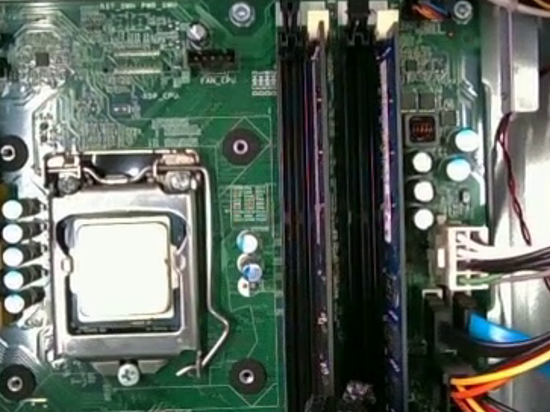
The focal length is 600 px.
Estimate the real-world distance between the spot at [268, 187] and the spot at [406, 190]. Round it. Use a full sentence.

The real-world distance between the spot at [268, 187] and the spot at [406, 190] is approximately 0.04 m.

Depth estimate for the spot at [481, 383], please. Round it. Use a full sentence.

In this image, the depth of the spot at [481, 383] is roughly 0.16 m.

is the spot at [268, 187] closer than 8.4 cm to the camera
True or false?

false

